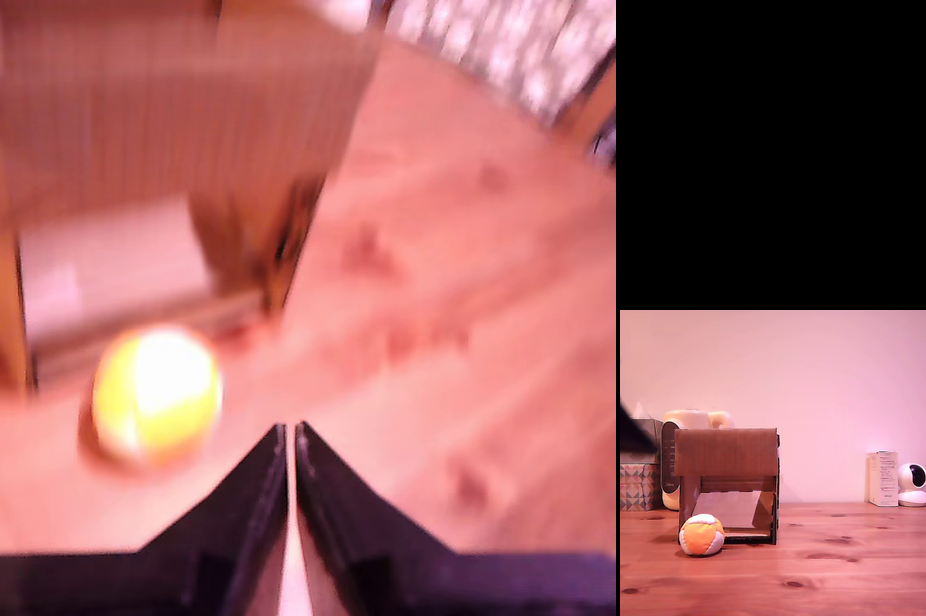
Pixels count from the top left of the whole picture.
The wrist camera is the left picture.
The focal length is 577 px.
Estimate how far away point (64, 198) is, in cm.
20.2
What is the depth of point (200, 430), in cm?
26.5
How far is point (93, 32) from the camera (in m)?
0.276
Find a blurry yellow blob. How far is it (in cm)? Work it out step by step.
Location: (157, 397)
Edges: (93, 394), (221, 394)
Span in pixels = 221 - 93 = 128 px
Real span ≈ 5.7 cm
Depth = focal length · real span / span in pixels = 577 · 5.7 / 128 = 25.7 cm
